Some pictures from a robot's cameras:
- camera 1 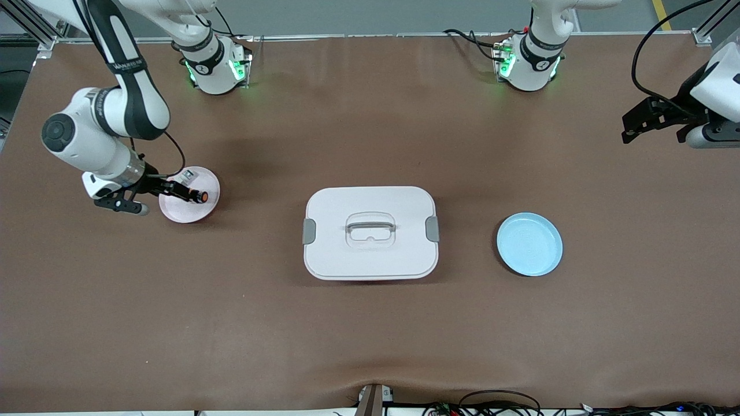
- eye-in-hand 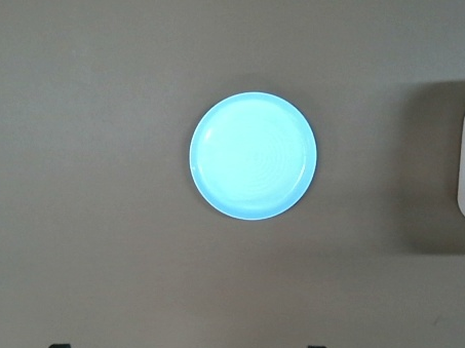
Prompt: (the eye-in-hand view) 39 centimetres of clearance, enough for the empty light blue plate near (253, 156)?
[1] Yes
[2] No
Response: [1] Yes

